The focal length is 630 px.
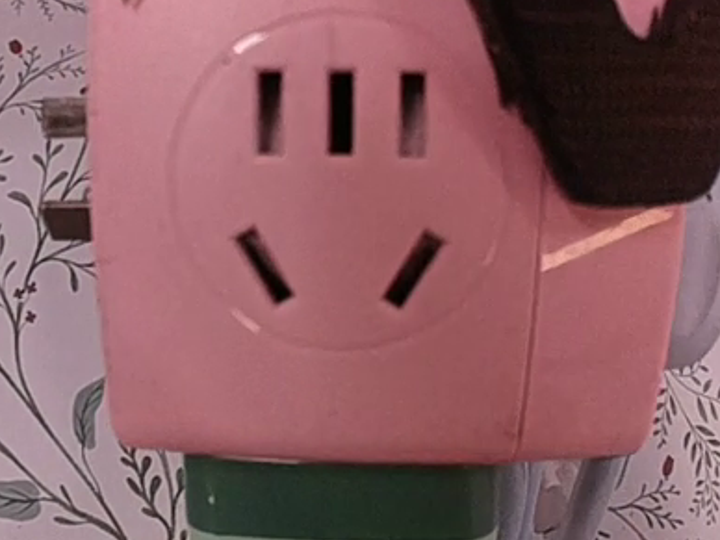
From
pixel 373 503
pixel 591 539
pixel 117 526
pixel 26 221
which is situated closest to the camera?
pixel 373 503

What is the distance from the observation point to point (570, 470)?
242 mm

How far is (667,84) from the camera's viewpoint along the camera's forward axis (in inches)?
1.89

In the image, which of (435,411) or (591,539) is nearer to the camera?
(435,411)

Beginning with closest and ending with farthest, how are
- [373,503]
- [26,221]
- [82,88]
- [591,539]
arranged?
1. [373,503]
2. [591,539]
3. [26,221]
4. [82,88]

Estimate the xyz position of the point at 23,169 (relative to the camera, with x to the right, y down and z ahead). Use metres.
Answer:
(-0.134, -0.040, 0.226)

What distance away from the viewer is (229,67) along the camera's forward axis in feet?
0.175

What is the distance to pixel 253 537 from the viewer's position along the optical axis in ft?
0.241

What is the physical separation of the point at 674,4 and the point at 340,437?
0.052 metres

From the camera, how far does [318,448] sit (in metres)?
0.063

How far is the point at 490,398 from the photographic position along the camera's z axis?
0.201 ft

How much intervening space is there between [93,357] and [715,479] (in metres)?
0.278

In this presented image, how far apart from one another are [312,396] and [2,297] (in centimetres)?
19.5

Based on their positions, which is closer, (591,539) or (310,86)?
(310,86)

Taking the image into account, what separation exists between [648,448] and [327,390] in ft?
0.801

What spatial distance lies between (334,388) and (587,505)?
0.080m

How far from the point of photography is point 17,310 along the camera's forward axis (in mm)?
209

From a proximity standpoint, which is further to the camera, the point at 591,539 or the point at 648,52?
the point at 591,539

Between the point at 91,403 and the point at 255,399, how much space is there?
0.564ft

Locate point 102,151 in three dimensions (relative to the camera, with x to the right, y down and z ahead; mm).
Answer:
(-24, -11, 55)

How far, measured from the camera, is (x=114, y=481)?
0.201 metres

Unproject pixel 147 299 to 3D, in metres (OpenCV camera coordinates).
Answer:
(-0.020, 0.003, 0.059)

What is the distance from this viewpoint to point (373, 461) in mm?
64
